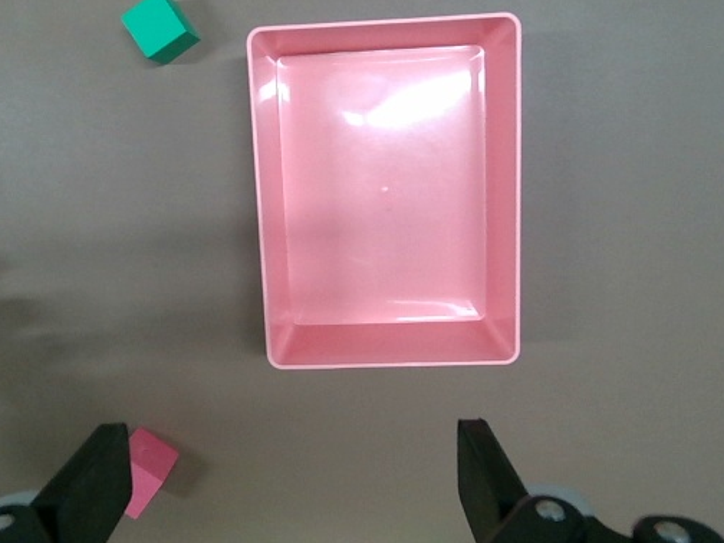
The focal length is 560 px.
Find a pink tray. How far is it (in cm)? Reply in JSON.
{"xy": [387, 119], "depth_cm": 59.4}
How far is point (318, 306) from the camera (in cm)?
63.5
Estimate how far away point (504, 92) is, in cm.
52.6
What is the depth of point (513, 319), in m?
0.533
